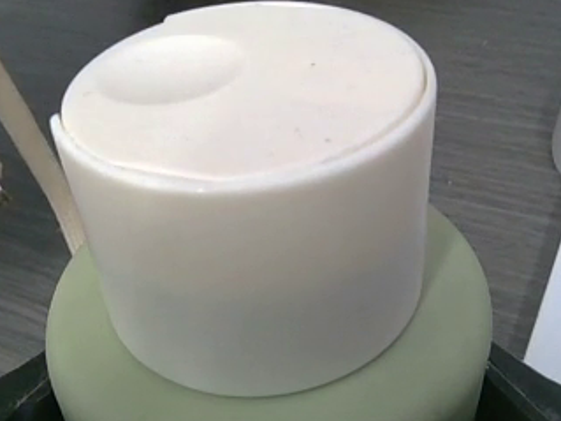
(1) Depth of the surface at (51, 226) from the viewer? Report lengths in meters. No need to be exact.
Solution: ~0.29 m
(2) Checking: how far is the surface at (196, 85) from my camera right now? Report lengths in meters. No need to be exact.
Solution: ~0.08 m
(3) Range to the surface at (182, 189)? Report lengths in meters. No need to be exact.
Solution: ~0.07 m
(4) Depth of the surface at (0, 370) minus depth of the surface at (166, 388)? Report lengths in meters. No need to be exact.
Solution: ~0.16 m
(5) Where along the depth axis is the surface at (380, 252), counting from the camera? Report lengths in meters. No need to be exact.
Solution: ~0.08 m
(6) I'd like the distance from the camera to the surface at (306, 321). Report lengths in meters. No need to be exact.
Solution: ~0.08 m
